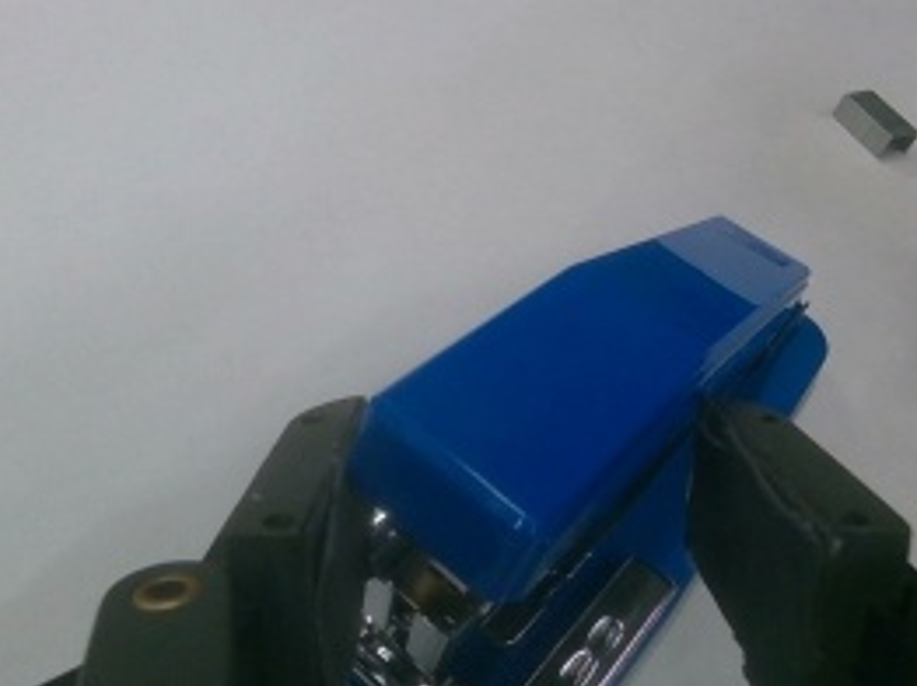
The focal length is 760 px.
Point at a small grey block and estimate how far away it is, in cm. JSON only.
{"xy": [873, 124], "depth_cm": 24.0}
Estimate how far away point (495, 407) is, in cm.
8.1
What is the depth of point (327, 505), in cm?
7.8
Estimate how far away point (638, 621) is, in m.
0.126
